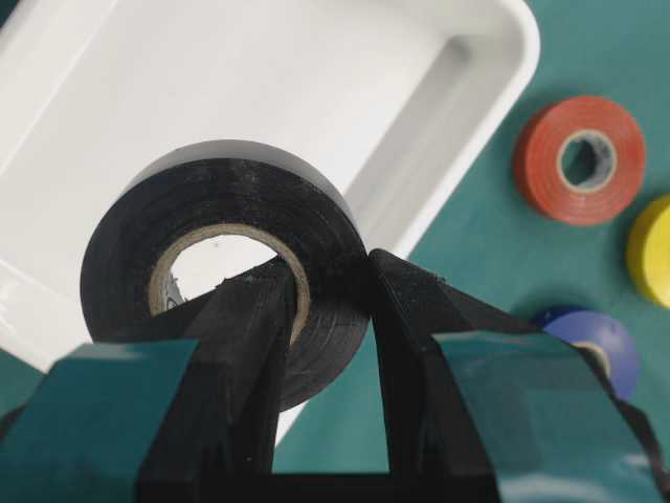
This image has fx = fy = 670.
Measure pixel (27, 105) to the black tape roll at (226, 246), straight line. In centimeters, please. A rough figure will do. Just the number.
13
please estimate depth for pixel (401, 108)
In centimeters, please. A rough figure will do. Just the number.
38
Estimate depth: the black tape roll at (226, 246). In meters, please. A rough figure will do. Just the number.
0.38
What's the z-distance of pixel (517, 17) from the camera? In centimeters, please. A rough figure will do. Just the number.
34
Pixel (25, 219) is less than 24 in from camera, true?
Yes.
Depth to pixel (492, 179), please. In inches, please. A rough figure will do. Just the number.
16
